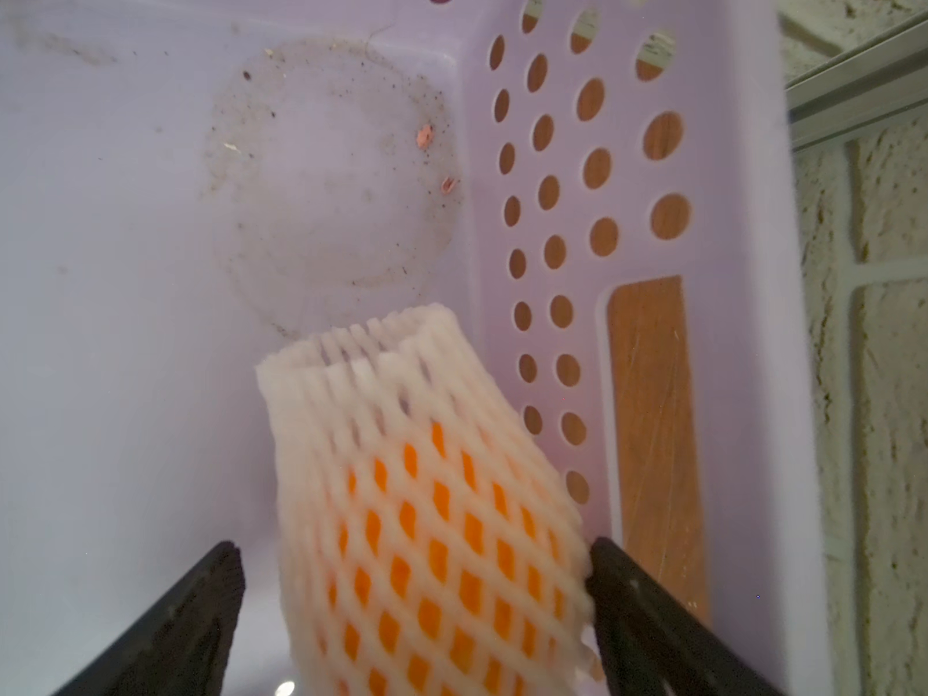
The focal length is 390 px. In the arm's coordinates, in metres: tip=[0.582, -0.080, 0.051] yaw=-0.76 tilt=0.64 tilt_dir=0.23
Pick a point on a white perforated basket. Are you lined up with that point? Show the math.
White perforated basket: pixel (162, 194)
Going straight down, the gripper lands at: (418, 564)
Offset right in the image ≈ -0.063 m
Offset up in the image ≈ 0.086 m
Image right, in the arm's axes = (cos(yaw), sin(yaw)) = (cos(-0.76), sin(-0.76)) = (0.725, -0.689)
Image up, in the arm's axes = (-sin(yaw), cos(yaw)) = (0.689, 0.725)
Move = offset right · image right + offset up · image up = -0.063 · (0.725, -0.689) + 0.086 · (0.689, 0.725) = (0.014, 0.106) m
Target = tip + move = (0.582, -0.080) + (0.014, 0.106) = (0.596, 0.026) m
Length of the move = √(0.014² + 0.106²) = 0.107 m
Lined up (within 0.02 m)? 0.107 ≥ 0.02, so no
